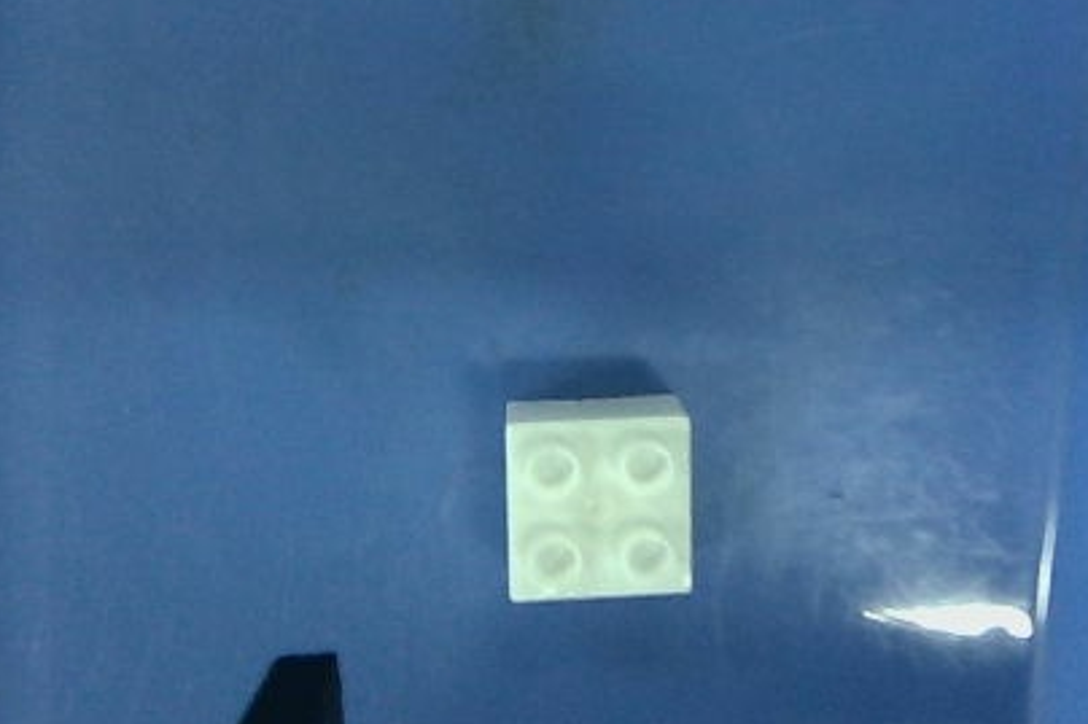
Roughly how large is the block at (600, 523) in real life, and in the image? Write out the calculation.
Actual size ≈ 3.4 cm
Endpoints: (596, 398), (603, 594)
Size in the image = sqrt((603 - 596)^2 + (594 - 398)^2) = 196 px
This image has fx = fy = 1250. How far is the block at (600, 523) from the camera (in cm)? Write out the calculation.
Distance from the camera = focal length * actual size / size in the image = 1250 * 3.4 / 196 = 21.7 cm
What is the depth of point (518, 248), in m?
0.234
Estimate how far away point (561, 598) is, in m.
0.220
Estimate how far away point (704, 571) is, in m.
0.241
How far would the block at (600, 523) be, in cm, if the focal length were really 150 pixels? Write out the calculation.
Distance from the camera = focal length * actual size / size in the image = 150 * 3.4 / 196 = 2.6 cm
